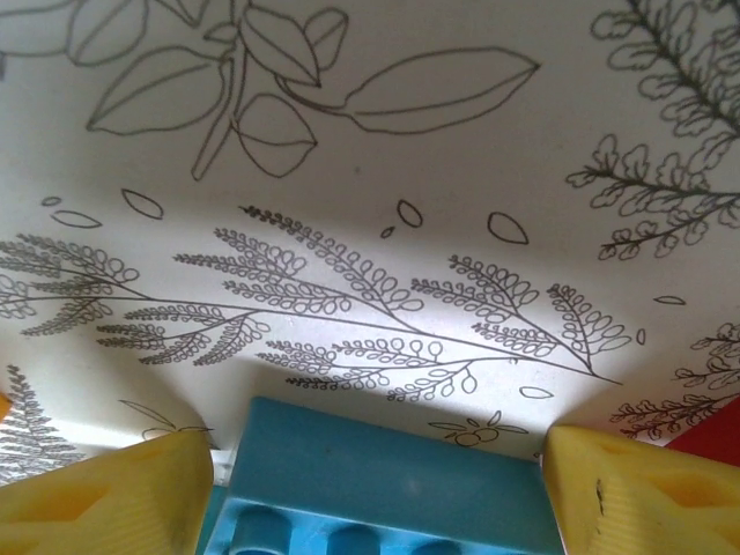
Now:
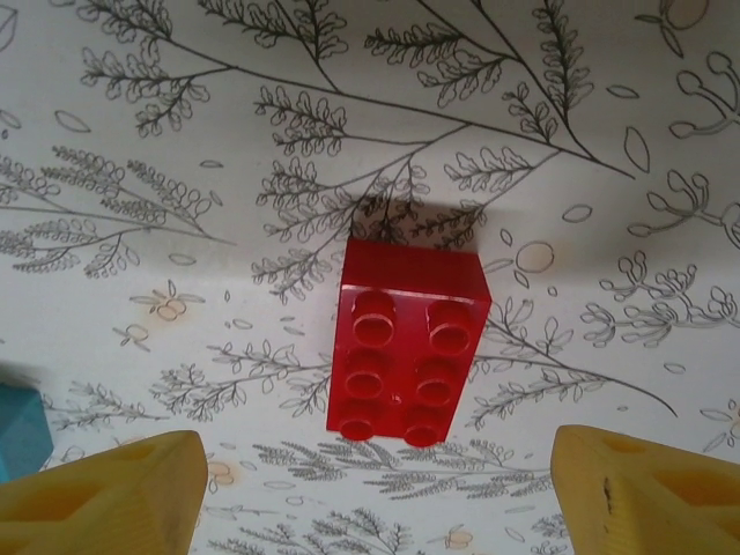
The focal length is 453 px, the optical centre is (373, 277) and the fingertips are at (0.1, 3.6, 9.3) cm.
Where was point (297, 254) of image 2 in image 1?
[692, 400]
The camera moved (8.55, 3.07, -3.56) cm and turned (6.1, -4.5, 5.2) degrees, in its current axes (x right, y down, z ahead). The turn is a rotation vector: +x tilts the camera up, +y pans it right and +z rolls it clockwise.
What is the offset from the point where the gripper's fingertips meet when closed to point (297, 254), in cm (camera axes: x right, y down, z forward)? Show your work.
Match in image 1: (692, 400)
Lens distortion: small
Without the rotation = (692, 400) rotated by (-6.1, 4.5, -5.2) degrees = (774, 429)
Disparity in x = 774 − 297 = 477 px
Pixels from centre = 774 − 373 = 401 px
Depth = (focal length × move right − pixels from centre × move ahead) / disparity = (453 × 8.55 − 401 × (-3.56)) / 477 = (3873.15 − (-1427.56)) / 477 = 5300.71 / 477 = 11.1 cm
Right of the camera = (x − centre x) × depth / focal length = (297 − 373) × 11.1 / 453 = -1.9 cm
Down from the camera = (y − centre y) × depth / focal length = (254 − 277) × 11.1 / 453 = -0.6 cm
From the fingertips = (right, down, depth) − fingertips = (-1.9, -0.6, 11.1) − (0.1, 3.6, 9.3) = (-2.0, -4.2, 1.8) cm
Would closing now pinch that exact spot? no
